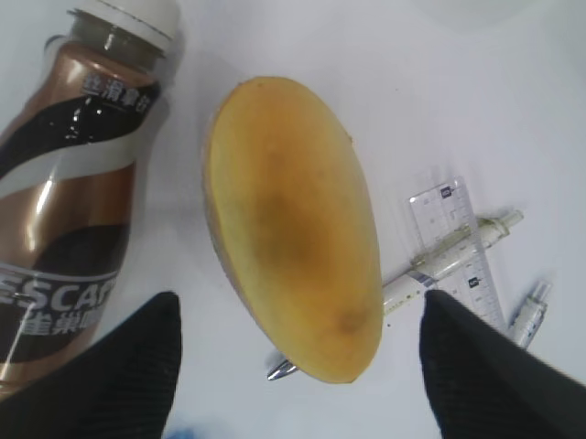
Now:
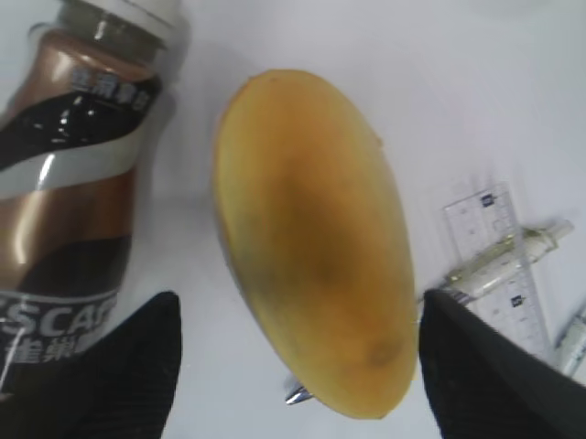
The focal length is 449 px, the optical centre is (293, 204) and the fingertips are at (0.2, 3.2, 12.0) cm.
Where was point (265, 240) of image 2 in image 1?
[250, 223]
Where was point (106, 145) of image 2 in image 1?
[111, 142]
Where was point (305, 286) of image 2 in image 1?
[285, 263]
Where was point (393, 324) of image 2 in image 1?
[360, 295]
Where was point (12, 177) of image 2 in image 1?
[28, 170]
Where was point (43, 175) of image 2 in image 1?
[56, 167]
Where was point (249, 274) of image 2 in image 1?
[236, 255]
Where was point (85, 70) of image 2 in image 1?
[97, 77]
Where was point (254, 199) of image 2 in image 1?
[241, 188]
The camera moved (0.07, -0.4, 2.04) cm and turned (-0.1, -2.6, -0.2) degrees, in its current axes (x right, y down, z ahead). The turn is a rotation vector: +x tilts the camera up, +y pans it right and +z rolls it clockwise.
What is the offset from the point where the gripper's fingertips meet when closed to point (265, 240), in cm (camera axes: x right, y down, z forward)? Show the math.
Match in image 1: (250, 223)
Lens distortion: small
With the camera's turn undone = (250, 223) rotated by (0.1, 2.6, 0.2) degrees = (270, 222)
Parallax in y = 222 - 240 = -18 px
Pixels from centre = 222 - 204 = 18 px
Depth = (focal length * move down - pixels from centre * move ahead) / parallax = (449 * (-0.4) - 18 * 2.04) / (-18) = (-179.6 - 36.72) / (-18) = -216.32 / (-18) = 12.0 cm
Right of the camera = (x - centre x) * depth / focal length = (265 - 293) * 12.0 / 449 = -0.7 cm
Down from the camera = (y - centre y) * depth / focal length = (240 - 204) * 12.0 / 449 = 1.0 cm
Offset = (right, down, depth) - fingertips = (-0.7, 1.0, 12.0) - (0.2, 3.2, 12.0) = (-0.9, -2.2, 0.0) cm
Would closing now pinch that exact spot? no
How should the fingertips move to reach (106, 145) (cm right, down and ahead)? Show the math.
Match in image 1: (111, 142)
Lens distortion: small
With the camera's turn undone = (111, 142) rotated by (0.1, 2.6, 0.2) degrees = (134, 142)
Parallax in x = 134 - 106 = 28 px
Pixels from centre = 134 - 293 = -159 px
Depth = (focal length * move right - pixels from centre * move ahead) / parallax = (449 * 0.07 - (-159) * 2.04) / 28 = (31.43 - (-324.36)) / 28 = 355.79 / 28 = 12.7 cm
Right of the camera = (x - centre x) * depth / focal length = (106 - 293) * 12.7 / 449 = -5.3 cm
Down from the camera = (y - centre y) * depth / focal length = (145 - 204) * 12.7 / 449 = -1.7 cm
Offset = (right, down, depth) - fingertips = (-5.3, -1.7, 12.7) - (0.2, 3.2, 12.0) = (-5.5, -4.9, 0.7) cm
Would closing now pinch that exact spot? no
